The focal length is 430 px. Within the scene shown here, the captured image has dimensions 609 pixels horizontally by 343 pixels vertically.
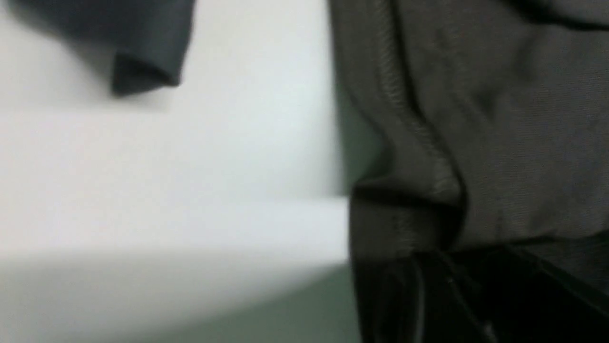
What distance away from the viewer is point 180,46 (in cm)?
11.9

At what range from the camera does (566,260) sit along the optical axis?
0.529 ft

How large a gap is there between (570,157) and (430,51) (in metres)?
0.07

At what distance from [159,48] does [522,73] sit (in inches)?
5.29

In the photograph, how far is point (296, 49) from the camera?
152mm

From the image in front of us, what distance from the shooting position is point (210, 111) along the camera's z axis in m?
0.14

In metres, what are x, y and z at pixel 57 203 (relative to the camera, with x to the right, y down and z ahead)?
(-0.073, 0.008, 0.127)

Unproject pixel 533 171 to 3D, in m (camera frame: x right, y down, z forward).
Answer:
(0.084, -0.002, 0.160)

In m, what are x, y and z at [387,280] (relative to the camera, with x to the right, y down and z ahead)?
(0.027, 0.035, 0.145)

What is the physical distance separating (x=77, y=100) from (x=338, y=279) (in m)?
0.10

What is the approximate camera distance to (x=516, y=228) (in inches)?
6.00

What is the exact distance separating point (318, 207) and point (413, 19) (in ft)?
0.26

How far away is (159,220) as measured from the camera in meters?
0.13

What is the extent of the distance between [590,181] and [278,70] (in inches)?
5.04

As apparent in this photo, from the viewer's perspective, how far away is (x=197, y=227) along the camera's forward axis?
136 mm

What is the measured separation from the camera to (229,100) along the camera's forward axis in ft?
0.47

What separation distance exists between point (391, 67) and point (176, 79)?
3.08 inches

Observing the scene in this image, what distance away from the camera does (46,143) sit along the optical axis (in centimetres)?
12.8
